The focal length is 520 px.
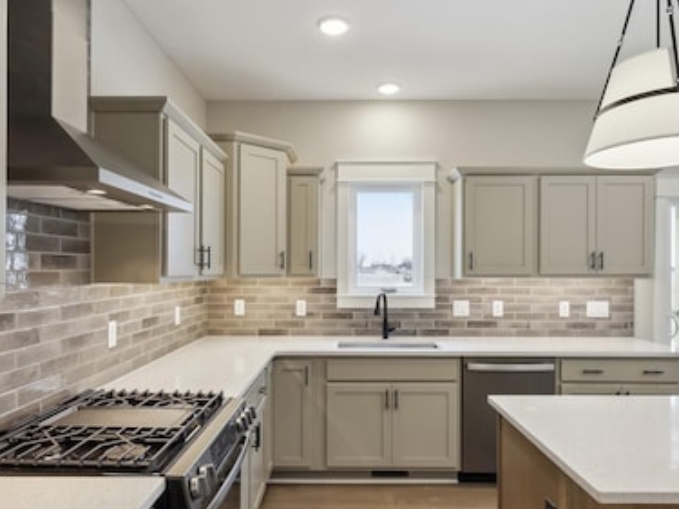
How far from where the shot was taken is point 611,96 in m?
1.62

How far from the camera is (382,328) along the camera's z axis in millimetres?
3921

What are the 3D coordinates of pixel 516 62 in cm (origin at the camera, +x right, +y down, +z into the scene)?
(112, -121, 331)

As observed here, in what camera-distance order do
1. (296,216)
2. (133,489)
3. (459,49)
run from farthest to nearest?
(296,216), (459,49), (133,489)

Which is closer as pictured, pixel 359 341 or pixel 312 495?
pixel 312 495

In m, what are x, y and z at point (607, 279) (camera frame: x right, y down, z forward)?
(2.08, 0.20, 4.00)

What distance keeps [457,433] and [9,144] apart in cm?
297

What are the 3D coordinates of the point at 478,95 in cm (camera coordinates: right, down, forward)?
(105, -119, 391)

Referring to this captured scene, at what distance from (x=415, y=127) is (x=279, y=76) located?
1.14 metres

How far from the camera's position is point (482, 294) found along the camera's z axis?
13.2ft

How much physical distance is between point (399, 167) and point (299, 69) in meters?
1.06

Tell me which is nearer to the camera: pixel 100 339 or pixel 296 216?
pixel 100 339

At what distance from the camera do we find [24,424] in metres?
1.68

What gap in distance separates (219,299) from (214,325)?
0.20 meters

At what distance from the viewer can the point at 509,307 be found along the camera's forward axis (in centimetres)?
402

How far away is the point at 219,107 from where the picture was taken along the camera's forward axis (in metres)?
4.03

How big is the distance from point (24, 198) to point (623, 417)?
2.23m

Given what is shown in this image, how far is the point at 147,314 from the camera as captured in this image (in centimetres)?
282

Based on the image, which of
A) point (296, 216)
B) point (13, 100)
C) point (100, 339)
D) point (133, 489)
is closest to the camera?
point (133, 489)

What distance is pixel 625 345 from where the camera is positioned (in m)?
3.63

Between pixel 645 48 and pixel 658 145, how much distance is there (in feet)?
5.12

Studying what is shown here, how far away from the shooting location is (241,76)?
353 cm
